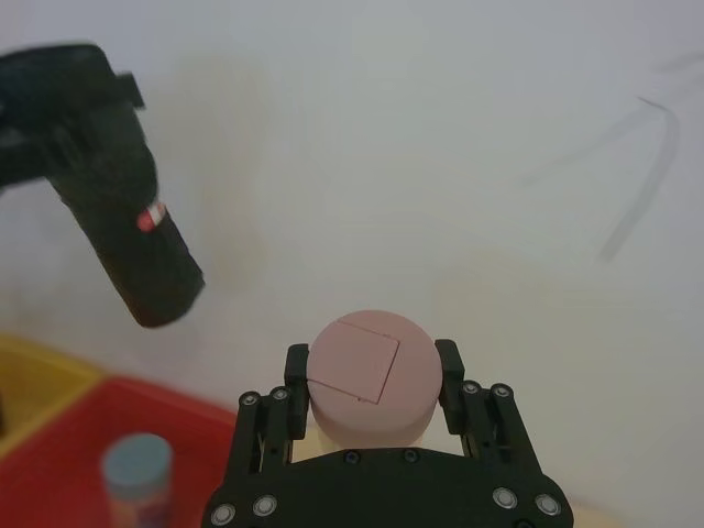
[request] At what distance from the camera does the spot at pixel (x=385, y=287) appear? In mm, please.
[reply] roughly 350 mm
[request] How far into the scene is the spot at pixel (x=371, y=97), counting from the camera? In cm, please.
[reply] roughly 30.5 cm
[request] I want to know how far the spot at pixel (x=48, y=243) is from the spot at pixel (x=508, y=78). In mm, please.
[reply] roughly 437 mm
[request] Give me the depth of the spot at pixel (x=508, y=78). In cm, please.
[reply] roughly 27.9 cm
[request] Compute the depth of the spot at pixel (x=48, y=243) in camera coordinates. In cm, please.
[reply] roughly 42.2 cm
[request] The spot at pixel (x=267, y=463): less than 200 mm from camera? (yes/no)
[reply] yes
